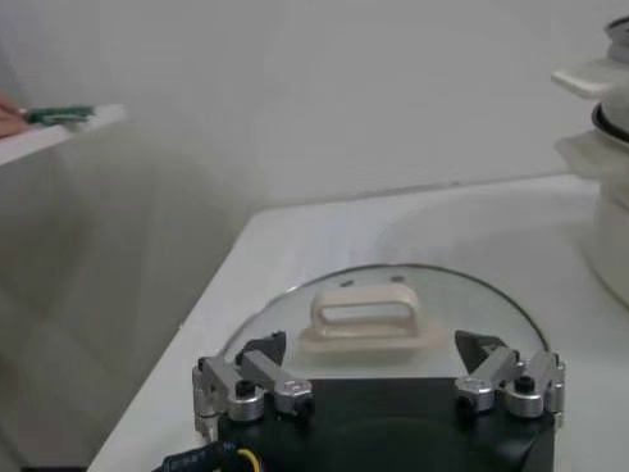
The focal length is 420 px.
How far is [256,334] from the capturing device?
41.6 centimetres

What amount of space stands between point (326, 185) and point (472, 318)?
36.1cm

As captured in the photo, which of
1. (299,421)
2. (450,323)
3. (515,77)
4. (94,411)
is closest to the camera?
(299,421)

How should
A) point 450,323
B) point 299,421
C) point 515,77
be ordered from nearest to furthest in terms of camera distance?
point 299,421
point 450,323
point 515,77

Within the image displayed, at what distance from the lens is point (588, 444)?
24.8cm

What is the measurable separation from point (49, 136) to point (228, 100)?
0.254 metres

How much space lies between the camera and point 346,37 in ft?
1.851

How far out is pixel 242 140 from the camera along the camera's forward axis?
658 millimetres

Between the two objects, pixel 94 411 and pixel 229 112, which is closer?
pixel 229 112

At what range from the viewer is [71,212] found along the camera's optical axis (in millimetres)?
766

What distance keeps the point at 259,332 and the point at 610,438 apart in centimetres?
29.4

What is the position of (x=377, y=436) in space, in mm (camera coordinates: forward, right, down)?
(137, 21, 66)

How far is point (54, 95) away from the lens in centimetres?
67.2

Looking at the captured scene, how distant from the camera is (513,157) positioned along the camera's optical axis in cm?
60.0

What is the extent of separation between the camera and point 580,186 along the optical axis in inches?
21.57

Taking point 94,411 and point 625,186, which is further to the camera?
point 94,411

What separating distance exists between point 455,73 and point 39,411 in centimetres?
117.4

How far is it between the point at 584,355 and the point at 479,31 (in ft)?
1.392

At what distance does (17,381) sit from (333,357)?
3.205ft

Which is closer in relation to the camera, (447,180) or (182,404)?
(182,404)

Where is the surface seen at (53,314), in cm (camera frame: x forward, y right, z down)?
(89.1, -52.6, 16.0)

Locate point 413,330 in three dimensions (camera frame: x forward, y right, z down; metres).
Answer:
(0.324, 0.078, 0.074)

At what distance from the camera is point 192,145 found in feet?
2.211
